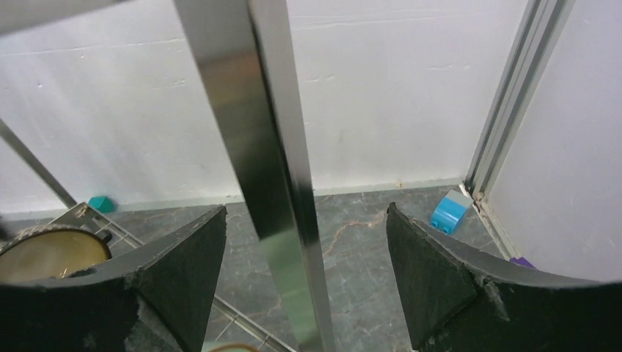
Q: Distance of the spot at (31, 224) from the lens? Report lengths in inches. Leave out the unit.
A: 19.1
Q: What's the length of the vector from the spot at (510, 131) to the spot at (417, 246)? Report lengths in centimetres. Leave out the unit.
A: 39.6
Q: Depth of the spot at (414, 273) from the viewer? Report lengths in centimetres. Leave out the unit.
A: 10.8
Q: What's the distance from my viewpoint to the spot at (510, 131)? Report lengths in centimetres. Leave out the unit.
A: 41.8
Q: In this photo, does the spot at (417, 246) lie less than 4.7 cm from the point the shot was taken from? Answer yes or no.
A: no
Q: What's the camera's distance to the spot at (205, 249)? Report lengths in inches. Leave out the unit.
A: 4.6
